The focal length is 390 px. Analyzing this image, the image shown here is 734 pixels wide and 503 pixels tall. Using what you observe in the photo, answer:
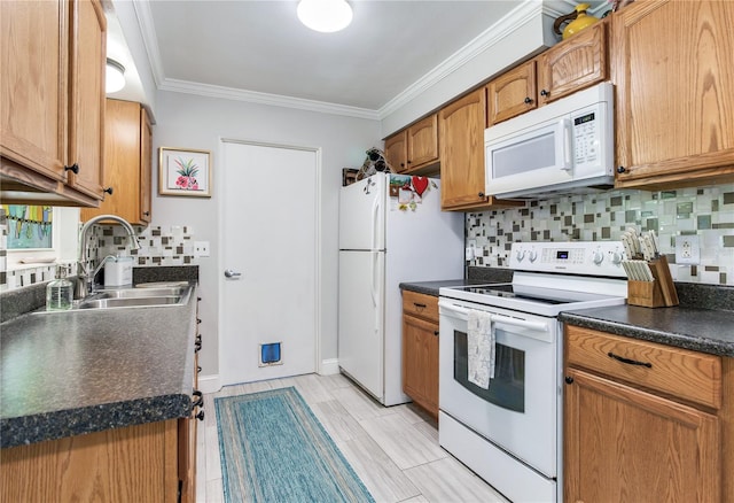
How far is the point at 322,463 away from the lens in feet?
6.73

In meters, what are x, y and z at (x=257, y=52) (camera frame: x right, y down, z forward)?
(-0.70, -1.28, 2.50)

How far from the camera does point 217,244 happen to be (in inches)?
121

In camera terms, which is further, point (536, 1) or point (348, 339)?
point (348, 339)

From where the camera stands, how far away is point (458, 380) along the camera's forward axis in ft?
6.83

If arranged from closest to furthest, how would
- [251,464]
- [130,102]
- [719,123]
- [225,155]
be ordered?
[719,123] < [251,464] < [130,102] < [225,155]

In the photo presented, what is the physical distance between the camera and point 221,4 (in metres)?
2.00

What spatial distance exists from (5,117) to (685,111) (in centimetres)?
204

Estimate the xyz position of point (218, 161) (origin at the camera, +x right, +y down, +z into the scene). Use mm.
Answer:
(-1183, -717, 3094)

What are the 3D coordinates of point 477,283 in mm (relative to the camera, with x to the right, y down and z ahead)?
(780, 222, 2738)

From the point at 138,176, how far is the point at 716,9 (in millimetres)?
2895

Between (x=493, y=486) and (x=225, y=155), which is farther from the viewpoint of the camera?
(x=225, y=155)

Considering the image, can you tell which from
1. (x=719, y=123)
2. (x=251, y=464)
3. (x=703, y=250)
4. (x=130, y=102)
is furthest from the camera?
(x=130, y=102)

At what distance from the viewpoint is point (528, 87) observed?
2100 mm

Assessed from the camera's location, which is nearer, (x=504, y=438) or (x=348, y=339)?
(x=504, y=438)

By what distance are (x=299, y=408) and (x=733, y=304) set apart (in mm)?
2438

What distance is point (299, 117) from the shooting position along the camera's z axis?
3363 millimetres

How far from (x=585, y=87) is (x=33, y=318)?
2484mm

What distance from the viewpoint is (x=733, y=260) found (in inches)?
63.3

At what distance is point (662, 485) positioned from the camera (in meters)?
1.23

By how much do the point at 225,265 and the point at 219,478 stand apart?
163 centimetres

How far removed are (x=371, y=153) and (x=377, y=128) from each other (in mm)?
492

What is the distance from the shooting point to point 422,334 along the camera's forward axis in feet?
8.30
